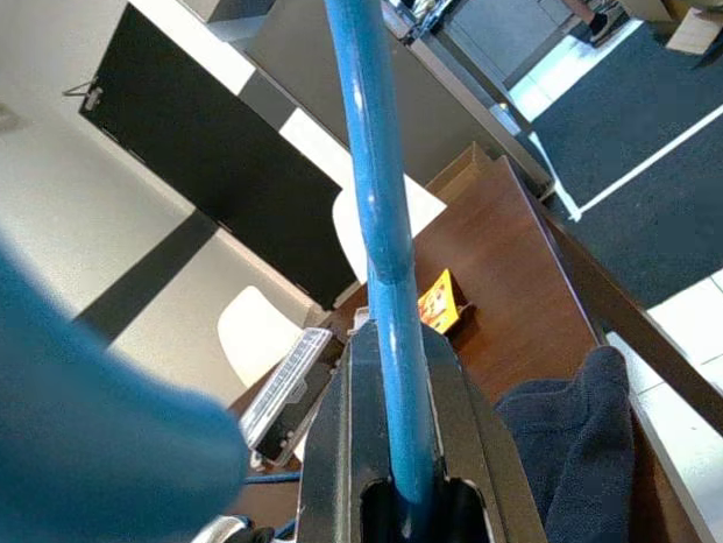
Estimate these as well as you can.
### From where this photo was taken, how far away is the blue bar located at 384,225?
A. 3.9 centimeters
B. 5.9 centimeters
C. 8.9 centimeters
B. 5.9 centimeters

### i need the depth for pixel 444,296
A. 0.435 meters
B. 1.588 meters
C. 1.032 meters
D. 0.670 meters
A. 0.435 meters

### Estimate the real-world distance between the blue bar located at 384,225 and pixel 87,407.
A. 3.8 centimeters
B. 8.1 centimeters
B. 8.1 centimeters

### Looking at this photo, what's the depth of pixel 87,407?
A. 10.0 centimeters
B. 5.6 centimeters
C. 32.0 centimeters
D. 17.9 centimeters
A. 10.0 centimeters

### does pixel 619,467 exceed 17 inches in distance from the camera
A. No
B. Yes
A. No

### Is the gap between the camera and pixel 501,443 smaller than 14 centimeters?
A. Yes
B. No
A. Yes

